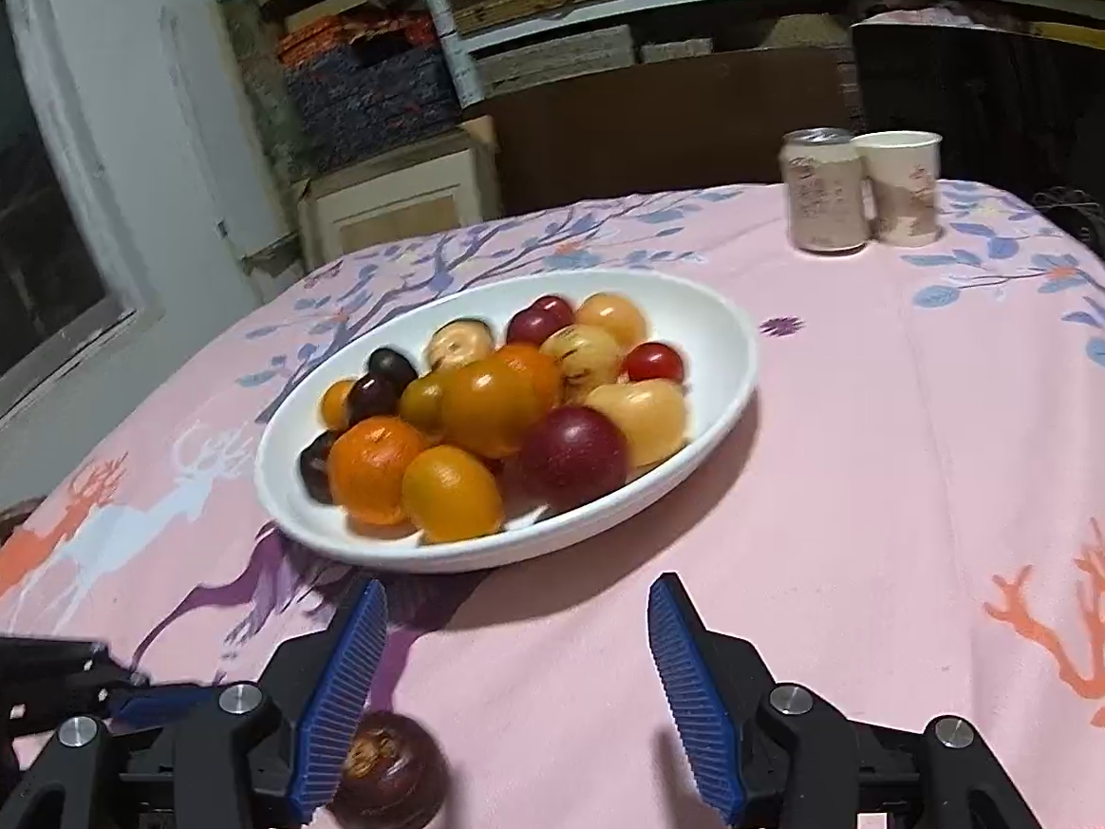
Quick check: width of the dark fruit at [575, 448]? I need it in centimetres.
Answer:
3.4
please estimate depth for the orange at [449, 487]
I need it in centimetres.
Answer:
20.8
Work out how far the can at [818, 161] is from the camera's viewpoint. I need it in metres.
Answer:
0.347
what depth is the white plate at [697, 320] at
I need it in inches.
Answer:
11.8
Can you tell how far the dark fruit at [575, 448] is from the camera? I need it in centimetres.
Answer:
19.1
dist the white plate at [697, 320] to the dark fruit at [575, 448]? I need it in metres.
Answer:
0.150
